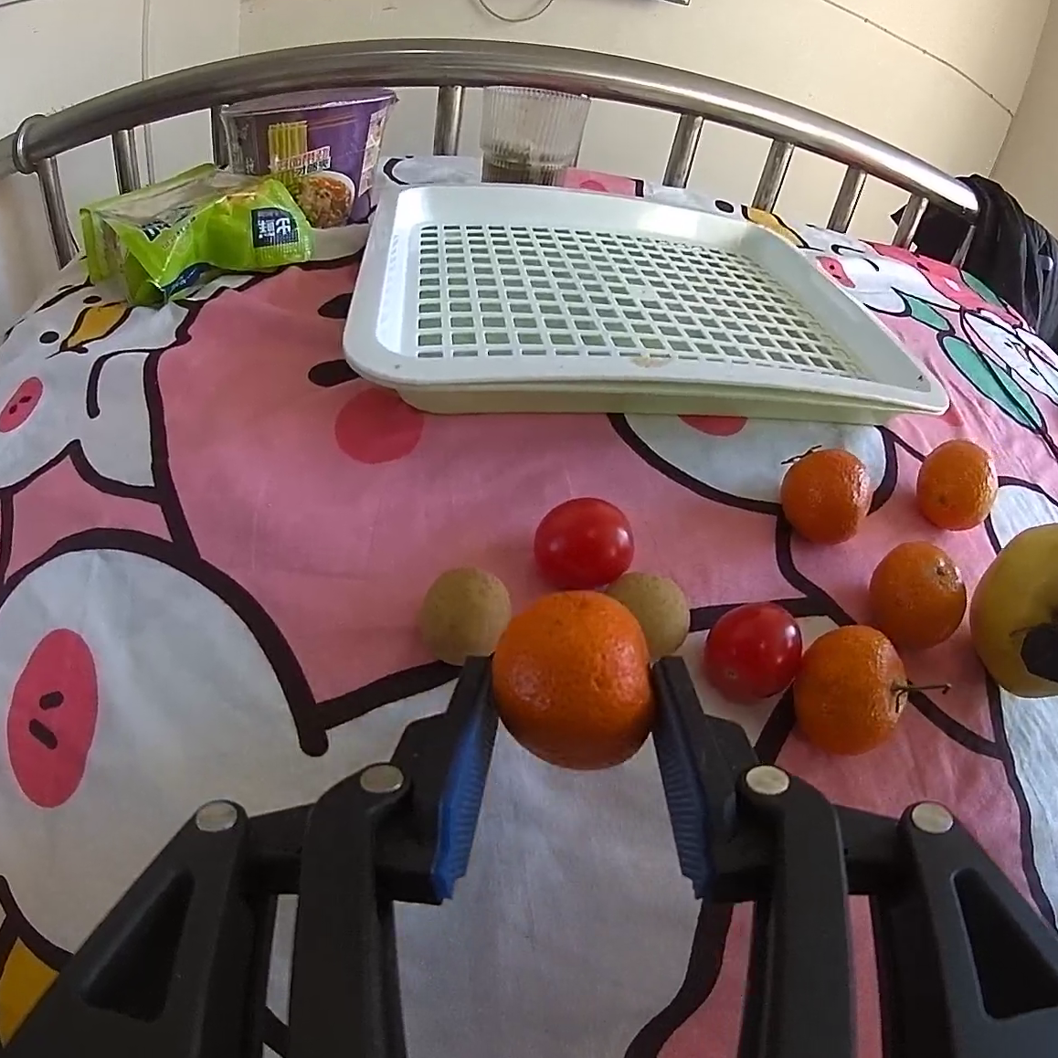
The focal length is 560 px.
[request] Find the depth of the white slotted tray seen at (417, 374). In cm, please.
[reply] 18.6
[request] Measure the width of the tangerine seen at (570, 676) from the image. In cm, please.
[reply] 3.0
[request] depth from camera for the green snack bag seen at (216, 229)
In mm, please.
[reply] 246
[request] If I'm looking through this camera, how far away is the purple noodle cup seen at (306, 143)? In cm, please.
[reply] 27.7
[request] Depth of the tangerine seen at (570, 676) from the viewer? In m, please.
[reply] 0.099
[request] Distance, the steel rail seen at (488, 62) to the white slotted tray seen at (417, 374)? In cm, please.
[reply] 51.9
